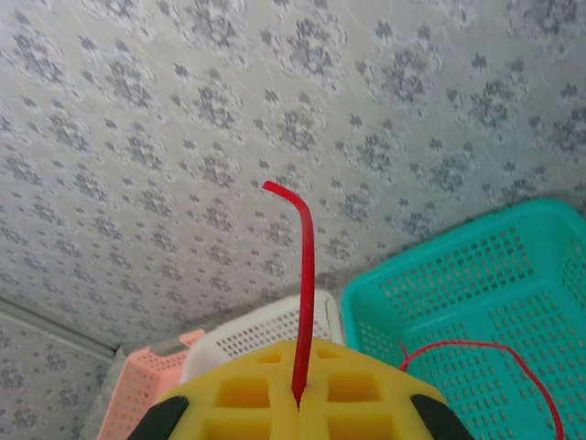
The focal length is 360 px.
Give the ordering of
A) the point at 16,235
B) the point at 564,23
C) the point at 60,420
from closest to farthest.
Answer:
1. the point at 564,23
2. the point at 16,235
3. the point at 60,420

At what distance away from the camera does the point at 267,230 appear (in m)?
0.50

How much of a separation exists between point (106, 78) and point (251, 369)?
37.1cm

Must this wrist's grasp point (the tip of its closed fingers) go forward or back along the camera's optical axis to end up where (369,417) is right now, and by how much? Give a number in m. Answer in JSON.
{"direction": "back", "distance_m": 0.035}

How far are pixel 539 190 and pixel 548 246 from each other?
0.06 m

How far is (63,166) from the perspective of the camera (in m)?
0.45

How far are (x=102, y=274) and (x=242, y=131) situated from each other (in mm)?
442

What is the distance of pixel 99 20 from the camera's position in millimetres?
310

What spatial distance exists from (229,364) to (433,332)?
0.45m

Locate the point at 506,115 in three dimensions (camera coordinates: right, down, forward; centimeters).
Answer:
(20.0, -9.9, 33.4)

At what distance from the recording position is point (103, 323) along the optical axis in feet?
2.68

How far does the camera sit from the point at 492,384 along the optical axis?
38.9 centimetres

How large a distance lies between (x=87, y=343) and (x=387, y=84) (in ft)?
3.01

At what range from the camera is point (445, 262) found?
0.42m

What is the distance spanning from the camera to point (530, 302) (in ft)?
1.38

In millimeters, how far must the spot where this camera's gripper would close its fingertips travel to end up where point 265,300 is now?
570

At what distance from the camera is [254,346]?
542mm

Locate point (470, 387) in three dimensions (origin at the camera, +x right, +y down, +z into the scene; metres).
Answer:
(0.198, 0.188, 0.400)

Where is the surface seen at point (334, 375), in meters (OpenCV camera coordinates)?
(0.008, 0.031, 0.071)

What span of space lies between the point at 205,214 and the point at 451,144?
1.035ft

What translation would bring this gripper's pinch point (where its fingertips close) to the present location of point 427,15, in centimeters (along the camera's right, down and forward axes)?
(10.4, -19.7, 18.6)

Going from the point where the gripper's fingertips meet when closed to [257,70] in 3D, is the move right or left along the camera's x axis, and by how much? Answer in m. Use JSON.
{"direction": "left", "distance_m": 0.035}

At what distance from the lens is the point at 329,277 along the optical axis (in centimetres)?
57.0

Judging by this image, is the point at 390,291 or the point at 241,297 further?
the point at 241,297

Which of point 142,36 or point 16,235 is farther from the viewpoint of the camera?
point 16,235

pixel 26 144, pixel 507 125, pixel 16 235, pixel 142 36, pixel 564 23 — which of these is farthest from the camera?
pixel 16 235

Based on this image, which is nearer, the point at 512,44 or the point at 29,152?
the point at 512,44
